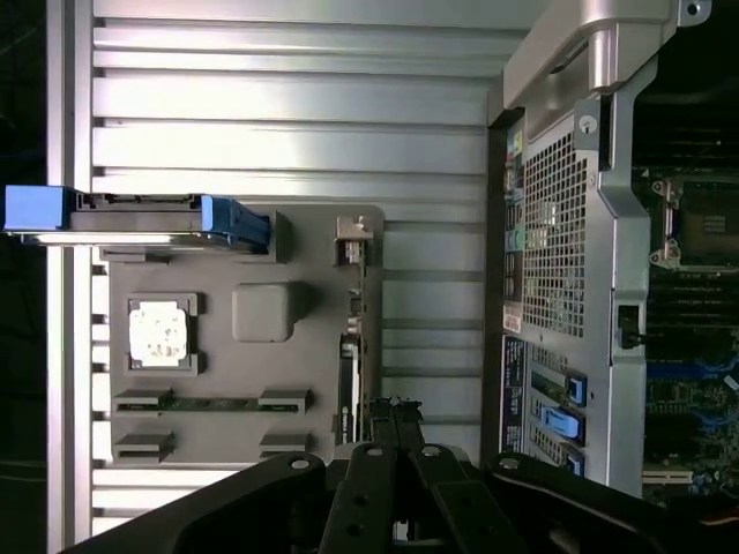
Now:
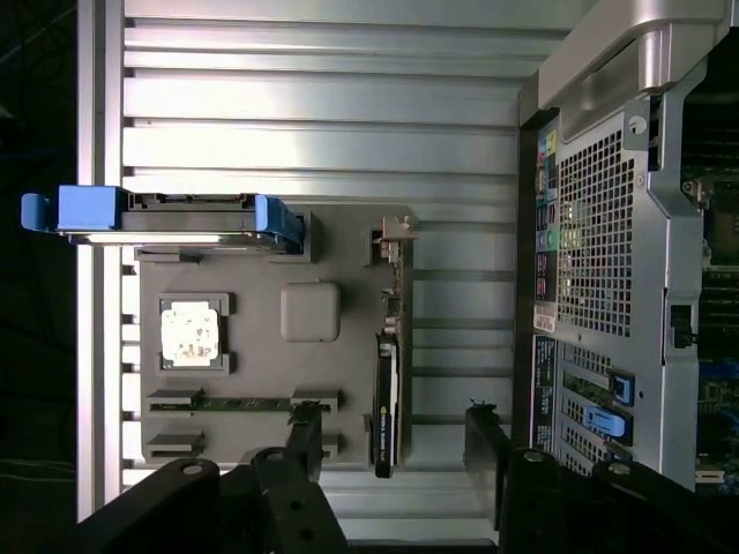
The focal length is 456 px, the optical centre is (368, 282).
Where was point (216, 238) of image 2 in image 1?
[166, 238]
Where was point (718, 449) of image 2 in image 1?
[687, 450]
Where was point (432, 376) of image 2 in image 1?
[404, 377]
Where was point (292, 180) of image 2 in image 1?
[266, 180]
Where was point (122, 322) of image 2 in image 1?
[93, 322]
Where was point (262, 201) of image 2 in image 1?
[207, 201]
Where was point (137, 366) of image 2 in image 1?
[108, 366]
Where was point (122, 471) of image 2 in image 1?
[93, 471]
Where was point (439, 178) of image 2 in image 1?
[409, 178]
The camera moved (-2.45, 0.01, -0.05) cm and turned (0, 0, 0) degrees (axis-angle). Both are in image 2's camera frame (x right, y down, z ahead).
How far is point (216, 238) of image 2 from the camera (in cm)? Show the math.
Same point in image 1: (166, 238)
Lens distortion: small
With the camera's turn undone = (166, 238) rotated by (0, 0, 0) degrees = (166, 238)
Disparity in x = 166 - 216 = -50 px
Pixels from centre = 166 - 368 = -202 px
Depth = (focal length * move right - pixels from centre * move ahead) / disparity = (456 * (-2.45) - (-202) * (-0.05)) / (-50) = (-1117.2 - 10.1) / (-50) = -1127.3 / (-50) = 22.5 cm
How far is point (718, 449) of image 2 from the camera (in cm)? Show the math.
Same point in image 1: (687, 450)
Lens distortion: small
With the camera's turn undone = (687, 450) rotated by (0, 0, 0) degrees = (687, 450)
Disparity in x = 687 - 718 = -31 px
Pixels from centre = 687 - 368 = 319 px
Depth = (focal length * move right - pixels from centre * move ahead) / disparity = (456 * (-2.45) - 319 * (-0.05)) / (-31) = (-1117.2 - (-15.95)) / (-31) = -1101.25 / (-31) = 35.5 cm
